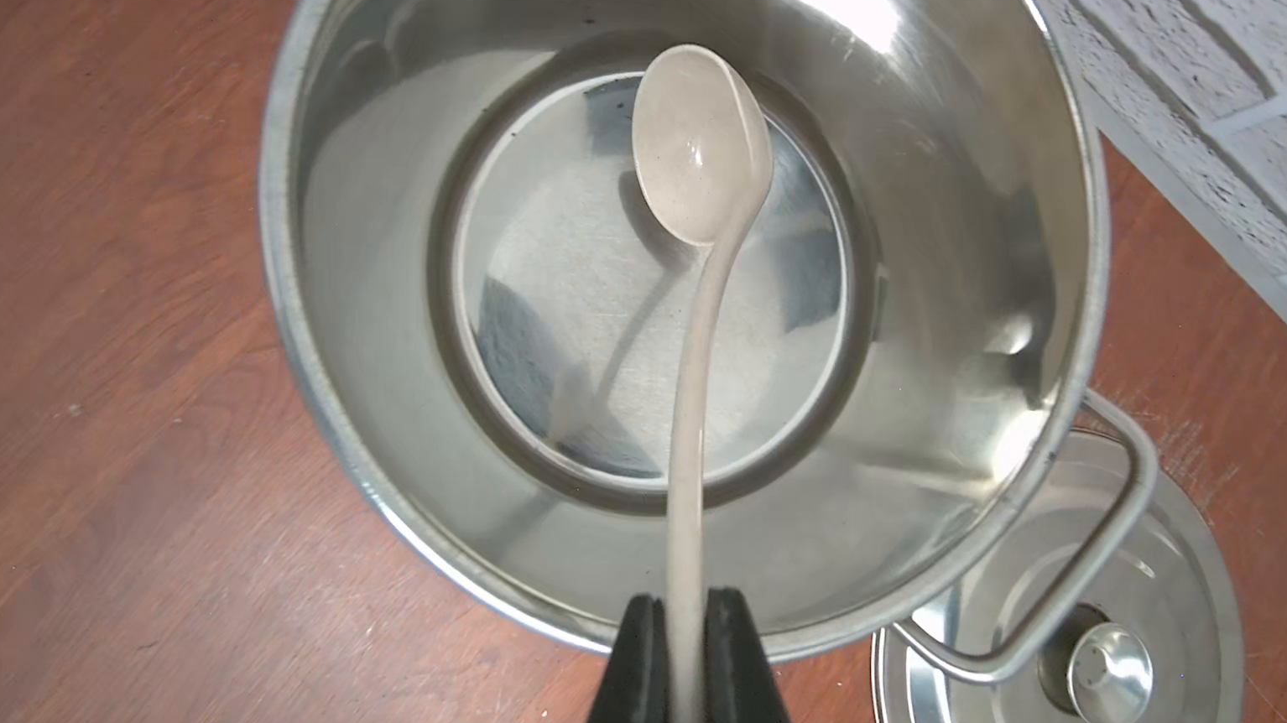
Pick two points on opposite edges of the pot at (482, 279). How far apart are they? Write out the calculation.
Physical size ≈ 25.7 cm
Opposite edges: (263, 247), (1108, 247)
Size in pixels = 1108 - 263 = 845 px
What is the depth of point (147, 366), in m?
0.28
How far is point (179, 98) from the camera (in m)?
0.30
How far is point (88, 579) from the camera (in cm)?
27.2
